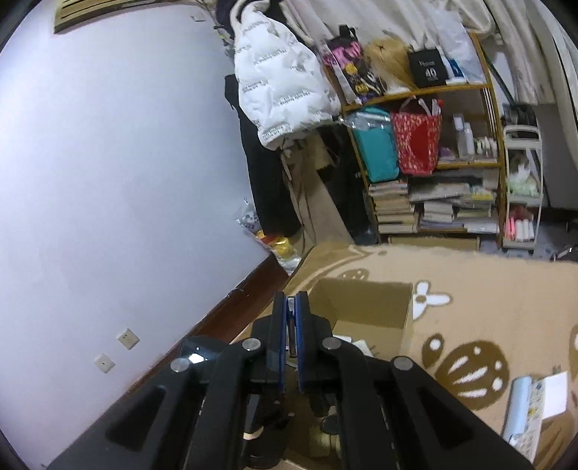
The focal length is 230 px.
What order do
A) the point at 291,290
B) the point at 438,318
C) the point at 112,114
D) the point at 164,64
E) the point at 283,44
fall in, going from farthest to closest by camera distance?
the point at 164,64
the point at 112,114
the point at 283,44
the point at 291,290
the point at 438,318

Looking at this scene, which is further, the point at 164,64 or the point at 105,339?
the point at 164,64

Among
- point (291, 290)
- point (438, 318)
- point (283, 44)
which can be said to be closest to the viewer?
point (438, 318)

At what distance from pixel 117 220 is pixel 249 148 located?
0.700m

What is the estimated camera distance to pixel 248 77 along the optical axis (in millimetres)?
707

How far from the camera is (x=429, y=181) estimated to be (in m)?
0.922

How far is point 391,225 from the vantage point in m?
1.075

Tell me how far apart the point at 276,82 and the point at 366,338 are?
2.681ft

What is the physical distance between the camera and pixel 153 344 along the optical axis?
939 millimetres

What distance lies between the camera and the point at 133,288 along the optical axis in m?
0.886

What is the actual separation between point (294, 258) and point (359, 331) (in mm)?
918

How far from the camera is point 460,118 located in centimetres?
66.9

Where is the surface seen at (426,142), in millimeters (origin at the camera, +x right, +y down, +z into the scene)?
(522, -355, 720)

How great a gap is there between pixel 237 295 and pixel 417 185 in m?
1.119

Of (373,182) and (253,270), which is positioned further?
(253,270)

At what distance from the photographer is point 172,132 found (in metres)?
0.977

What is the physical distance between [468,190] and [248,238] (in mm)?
1179

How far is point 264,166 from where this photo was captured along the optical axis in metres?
1.019

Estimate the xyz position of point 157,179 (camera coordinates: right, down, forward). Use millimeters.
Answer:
(-628, -265, 953)

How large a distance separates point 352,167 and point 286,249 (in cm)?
54.9

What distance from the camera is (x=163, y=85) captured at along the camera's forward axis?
89.3cm

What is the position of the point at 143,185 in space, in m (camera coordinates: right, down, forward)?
(-0.678, -0.232, 0.909)

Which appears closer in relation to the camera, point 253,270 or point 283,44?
point 283,44
